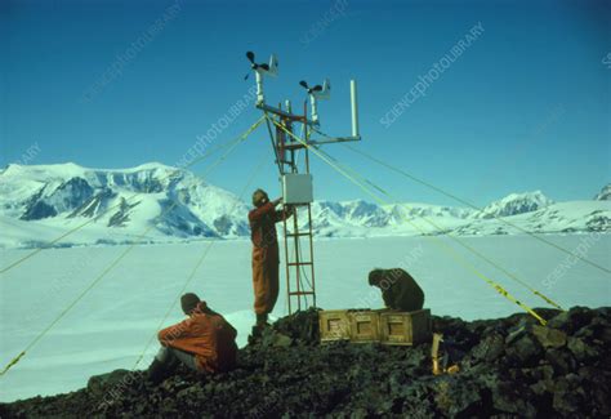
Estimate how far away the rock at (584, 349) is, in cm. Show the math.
Edge pixels: (569, 338), (597, 356)
True size ≈ 42.8 cm
Size in pixels = sqrt((597 - 569)^2 + (356 - 338)^2) = 33 px
Focal length ≈ 510 px
Distance = focal length * true size / size in pixels = 510 * 42.8 / 33 = 661.5 cm
